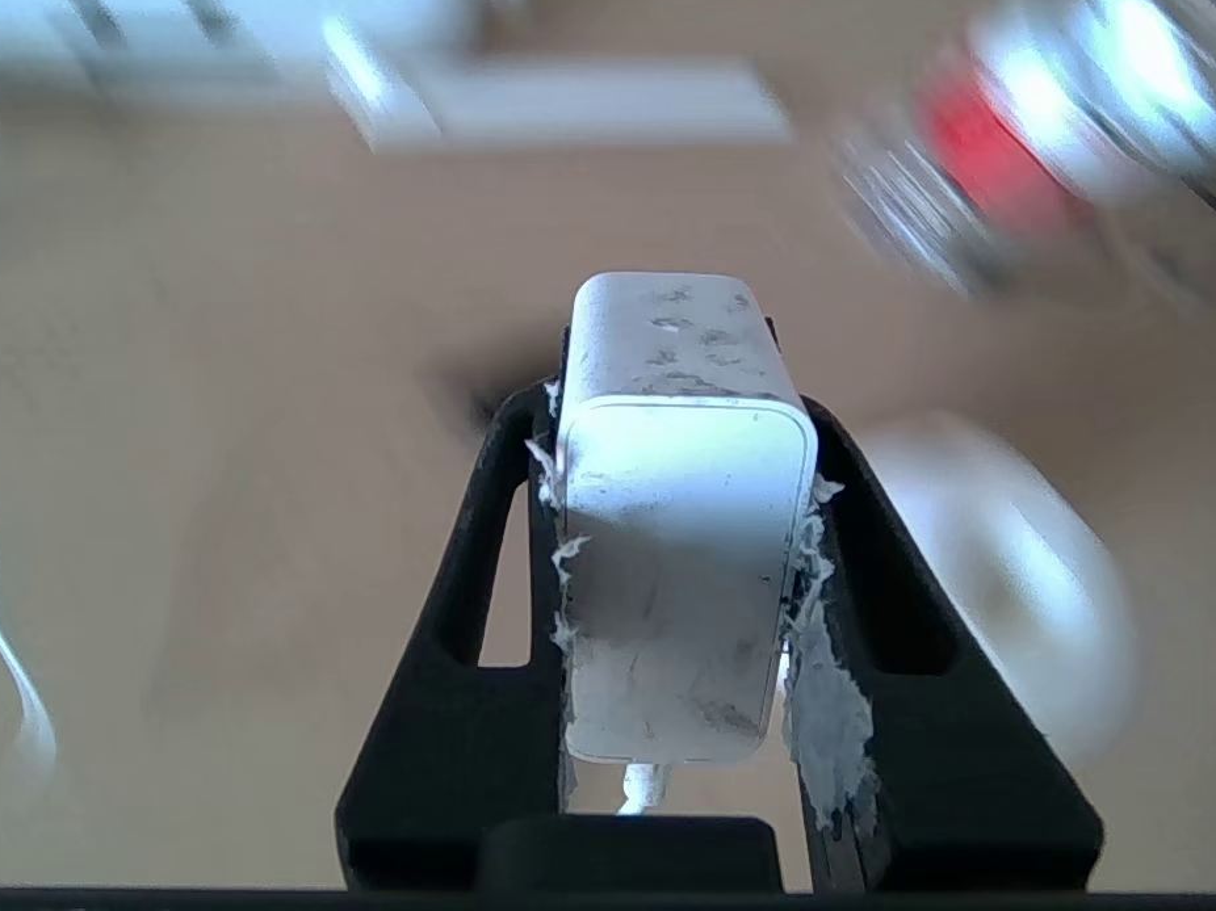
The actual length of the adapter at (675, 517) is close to 7.1 cm.
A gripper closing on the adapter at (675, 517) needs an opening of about 3.1 cm.
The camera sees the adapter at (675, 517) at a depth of 10.2 cm.
